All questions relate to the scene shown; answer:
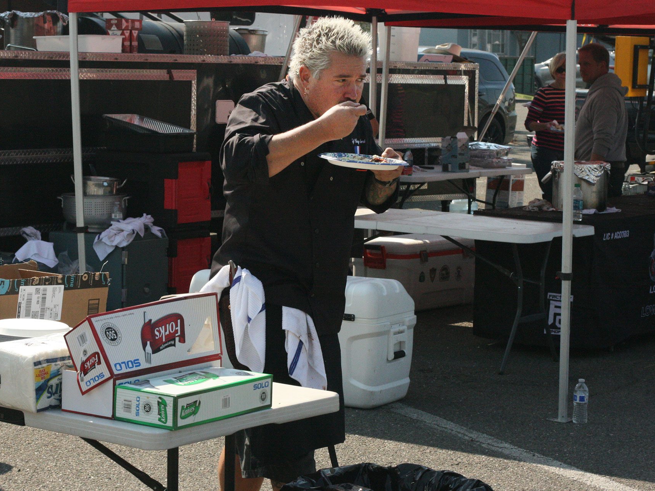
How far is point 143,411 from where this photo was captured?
13.0 ft

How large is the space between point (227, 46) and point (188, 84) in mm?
844

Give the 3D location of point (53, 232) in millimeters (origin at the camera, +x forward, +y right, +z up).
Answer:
(12733, -2038, 97)

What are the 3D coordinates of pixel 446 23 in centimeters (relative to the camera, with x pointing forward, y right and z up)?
(1456, 101, 189)

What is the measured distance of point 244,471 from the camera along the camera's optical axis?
5230 millimetres

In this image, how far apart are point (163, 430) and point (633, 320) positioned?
804 centimetres

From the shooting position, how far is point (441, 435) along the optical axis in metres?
8.56

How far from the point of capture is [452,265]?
44.7 ft

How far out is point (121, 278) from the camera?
12.2m

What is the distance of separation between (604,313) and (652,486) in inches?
145

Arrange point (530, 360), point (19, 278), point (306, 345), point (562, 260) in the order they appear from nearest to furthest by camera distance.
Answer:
point (306, 345) < point (19, 278) < point (562, 260) < point (530, 360)

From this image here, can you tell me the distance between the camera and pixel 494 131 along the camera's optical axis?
30.9 m

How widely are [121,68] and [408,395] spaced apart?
498 cm

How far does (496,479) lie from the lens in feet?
24.7

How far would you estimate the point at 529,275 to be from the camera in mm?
11391

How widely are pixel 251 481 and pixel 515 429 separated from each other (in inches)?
142

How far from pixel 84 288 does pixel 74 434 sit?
6.03 feet

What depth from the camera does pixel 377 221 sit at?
10993mm

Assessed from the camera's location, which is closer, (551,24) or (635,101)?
(551,24)

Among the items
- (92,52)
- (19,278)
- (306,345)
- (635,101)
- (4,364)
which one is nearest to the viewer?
(4,364)

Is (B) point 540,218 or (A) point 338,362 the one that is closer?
(A) point 338,362

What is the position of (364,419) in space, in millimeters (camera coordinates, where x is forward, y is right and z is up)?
(8993, 193, -918)

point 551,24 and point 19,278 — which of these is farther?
point 551,24
